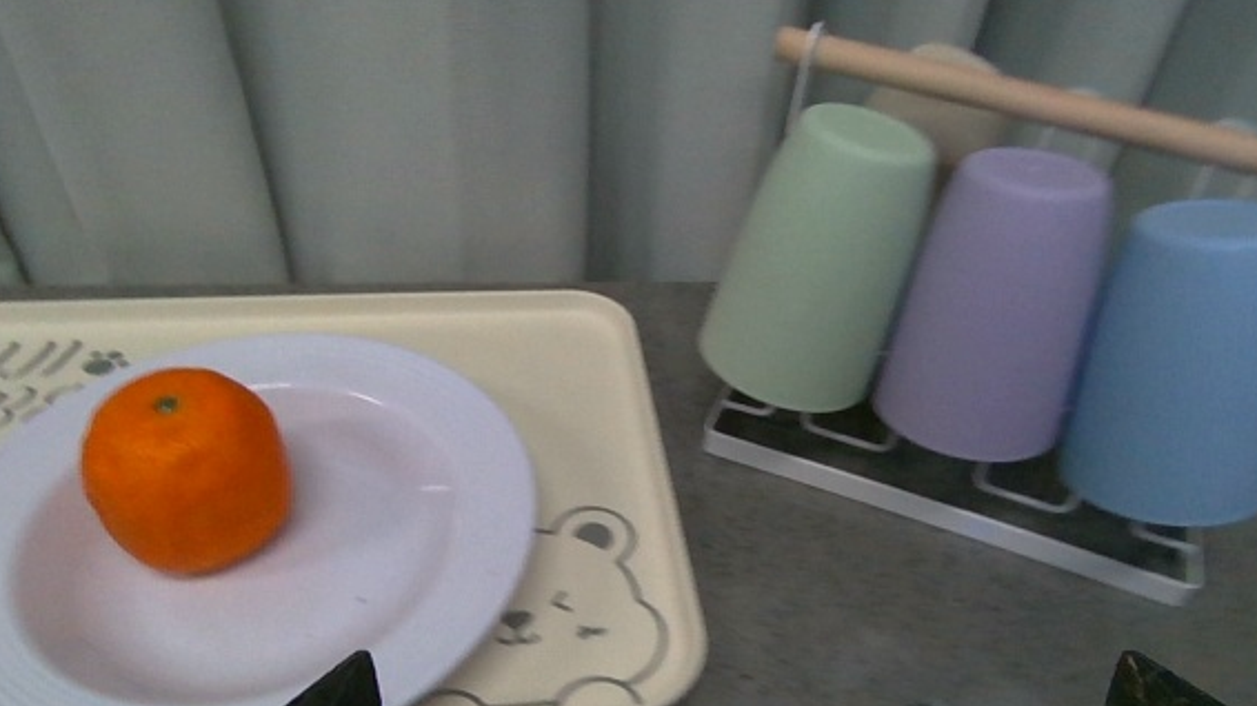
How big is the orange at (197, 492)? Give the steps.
Real size ≈ 7.7 cm
Edges: (140, 377), (232, 562)
Size in pixels = √((232 − 140)² + (562 − 377)²) = 207 px
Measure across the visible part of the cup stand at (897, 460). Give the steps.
Real size ≈ 23.9 cm
Edges: (715, 400), (1202, 561)
Size in pixels = √((1202 − 715)² + (561 − 400)²) = 513 px
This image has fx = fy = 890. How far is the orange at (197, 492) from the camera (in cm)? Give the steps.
Depth = focal length × real size / size in pixels = 890 × 7.7 / 207 = 33.1 cm
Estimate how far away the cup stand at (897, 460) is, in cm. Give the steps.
Depth = focal length × real size / size in pixels = 890 × 23.9 / 513 = 41.5 cm
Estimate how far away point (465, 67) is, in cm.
44.0
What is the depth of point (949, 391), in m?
0.35
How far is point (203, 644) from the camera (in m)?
0.34
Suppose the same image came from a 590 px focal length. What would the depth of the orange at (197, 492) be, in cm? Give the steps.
Depth = focal length × real size / size in pixels = 590 × 7.7 / 207 = 21.9 cm
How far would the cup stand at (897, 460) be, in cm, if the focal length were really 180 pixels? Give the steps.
Depth = focal length × real size / size in pixels = 180 × 23.9 / 513 = 8.4 cm
